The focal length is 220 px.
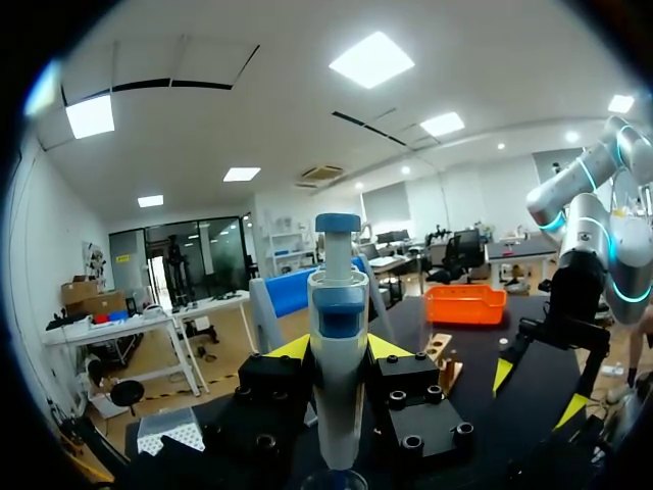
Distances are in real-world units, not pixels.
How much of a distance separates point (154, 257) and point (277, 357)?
608.2 cm

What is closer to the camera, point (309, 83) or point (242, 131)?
point (309, 83)

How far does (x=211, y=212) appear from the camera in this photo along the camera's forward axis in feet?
16.794

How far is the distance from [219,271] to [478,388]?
602.6 centimetres

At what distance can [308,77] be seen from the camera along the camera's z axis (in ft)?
4.881

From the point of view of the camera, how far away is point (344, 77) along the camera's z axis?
5.107 feet

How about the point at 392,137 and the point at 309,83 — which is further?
the point at 392,137

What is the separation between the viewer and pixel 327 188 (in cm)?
529.1

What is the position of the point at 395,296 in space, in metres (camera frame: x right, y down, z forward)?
(0.824, 0.581, 2.983)

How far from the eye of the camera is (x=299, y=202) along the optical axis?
214.55 inches

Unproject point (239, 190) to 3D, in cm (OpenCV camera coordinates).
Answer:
(-221.4, -147.6, 438.0)

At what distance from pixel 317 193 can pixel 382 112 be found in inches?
138.52

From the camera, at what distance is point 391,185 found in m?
5.789

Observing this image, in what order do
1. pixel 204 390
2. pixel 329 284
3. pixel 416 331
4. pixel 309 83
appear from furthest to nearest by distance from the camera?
pixel 309 83, pixel 204 390, pixel 416 331, pixel 329 284

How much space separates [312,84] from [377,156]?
249.0 centimetres

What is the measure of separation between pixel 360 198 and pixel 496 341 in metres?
6.446

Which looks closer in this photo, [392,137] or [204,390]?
[204,390]

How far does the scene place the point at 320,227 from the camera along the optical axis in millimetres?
83

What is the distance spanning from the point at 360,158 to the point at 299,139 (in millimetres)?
1531

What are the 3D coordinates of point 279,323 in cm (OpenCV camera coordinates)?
(-9.6, 11.1, 33.7)

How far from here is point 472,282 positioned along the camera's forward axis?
330.8cm

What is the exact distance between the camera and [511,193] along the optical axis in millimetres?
3576

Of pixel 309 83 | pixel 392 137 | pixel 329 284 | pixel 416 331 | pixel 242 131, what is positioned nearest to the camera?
pixel 329 284
